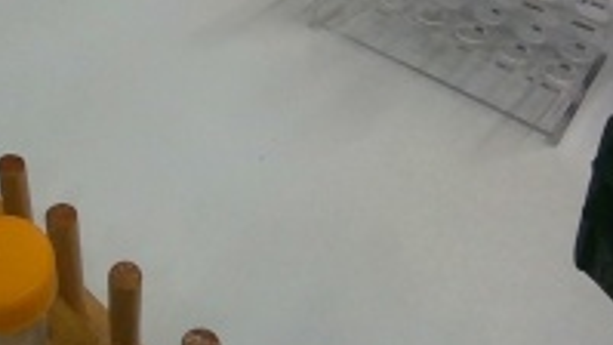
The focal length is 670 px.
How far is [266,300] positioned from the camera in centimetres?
27.4

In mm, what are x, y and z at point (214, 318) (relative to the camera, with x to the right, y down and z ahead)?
(-37, 57, 264)

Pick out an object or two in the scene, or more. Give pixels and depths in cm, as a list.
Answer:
- orange-capped tube (1,278): 11.9 cm

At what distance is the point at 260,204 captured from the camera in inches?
12.10

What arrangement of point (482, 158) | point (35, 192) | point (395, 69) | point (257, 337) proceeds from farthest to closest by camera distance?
point (395, 69) > point (482, 158) > point (35, 192) > point (257, 337)

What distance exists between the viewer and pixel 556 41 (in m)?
0.339

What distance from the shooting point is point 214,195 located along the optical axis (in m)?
0.306

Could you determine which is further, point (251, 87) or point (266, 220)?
point (251, 87)

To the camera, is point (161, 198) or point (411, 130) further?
point (411, 130)

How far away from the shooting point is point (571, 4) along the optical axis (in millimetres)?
335

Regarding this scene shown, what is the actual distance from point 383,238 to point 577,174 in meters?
0.113

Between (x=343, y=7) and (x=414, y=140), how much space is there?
9.9 centimetres

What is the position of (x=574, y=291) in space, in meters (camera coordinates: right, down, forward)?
(0.109, 0.048, 0.304)

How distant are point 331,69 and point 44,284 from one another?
0.282 meters

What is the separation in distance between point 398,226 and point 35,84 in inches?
7.82

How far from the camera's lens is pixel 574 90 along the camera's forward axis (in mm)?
345

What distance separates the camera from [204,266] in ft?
0.917

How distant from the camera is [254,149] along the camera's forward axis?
332 millimetres
